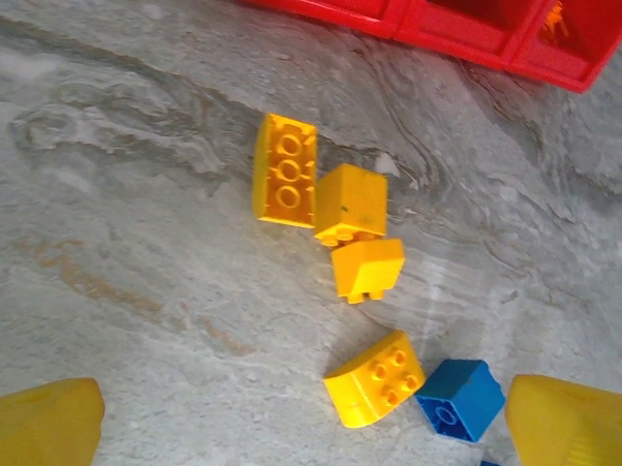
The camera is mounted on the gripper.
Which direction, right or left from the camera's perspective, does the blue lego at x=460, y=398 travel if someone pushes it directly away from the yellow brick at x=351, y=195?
right
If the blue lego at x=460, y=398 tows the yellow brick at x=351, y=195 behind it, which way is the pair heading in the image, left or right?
right
